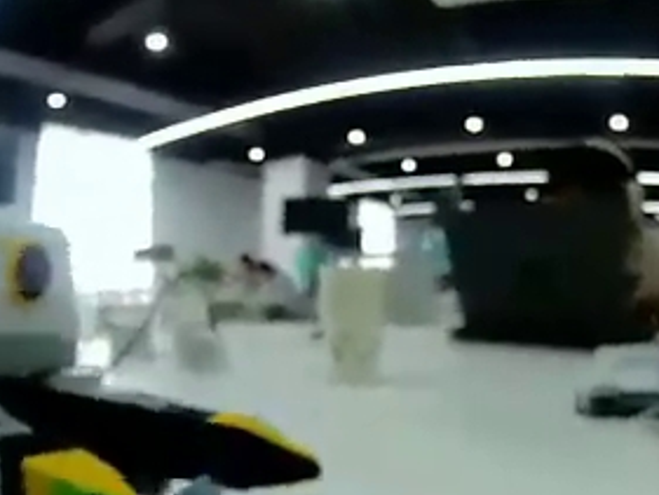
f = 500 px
i need the depth for pixel (x=510, y=57)
=> 419cm
Is pixel (x=383, y=310) at less than 100cm from the camera?
=> Yes
Can you tell how far pixel (x=209, y=55) is from the camera?
=> 440cm
